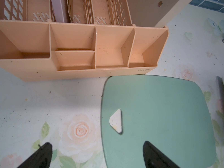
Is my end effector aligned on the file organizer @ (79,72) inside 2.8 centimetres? no
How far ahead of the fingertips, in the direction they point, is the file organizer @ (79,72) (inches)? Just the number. 5.4
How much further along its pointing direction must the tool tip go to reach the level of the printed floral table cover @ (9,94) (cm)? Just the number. 11.6
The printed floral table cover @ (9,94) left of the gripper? yes
